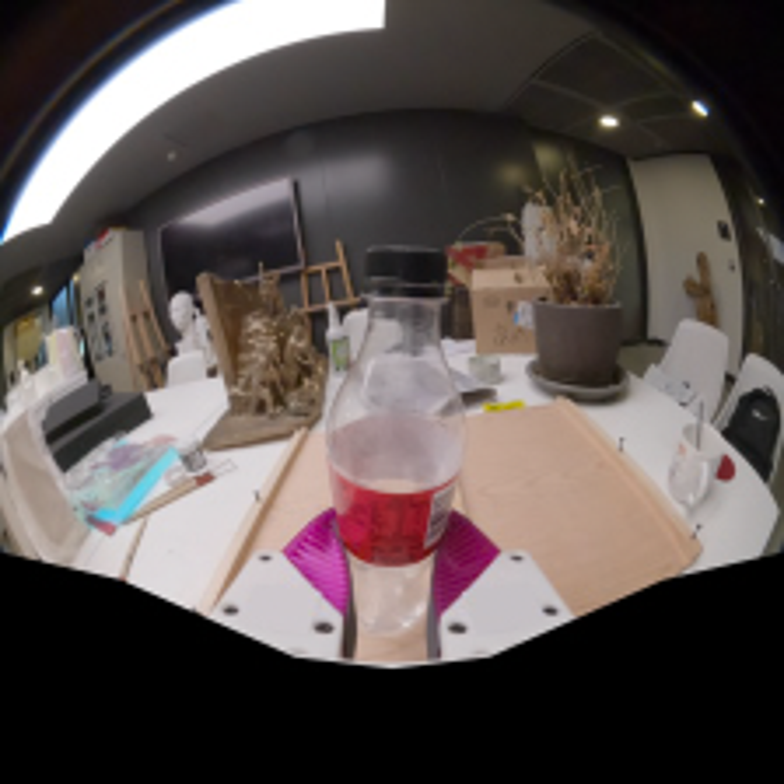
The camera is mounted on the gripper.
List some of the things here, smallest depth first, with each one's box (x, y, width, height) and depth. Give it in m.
- wooden board: [231, 399, 469, 263], 0.375 m
- brown plant pot: [532, 301, 91, 87], 0.534 m
- brown sculpture: [196, 270, 130, 178], 0.632 m
- wooden board: [196, 273, 66, 115], 0.675 m
- cardboard box: [469, 256, 81, 98], 0.857 m
- white chair: [168, 350, 38, 38], 1.765 m
- wooden easel: [122, 280, 46, 112], 2.124 m
- black television screen: [161, 178, 143, 120], 2.148 m
- white plaster bust: [168, 294, 49, 74], 2.172 m

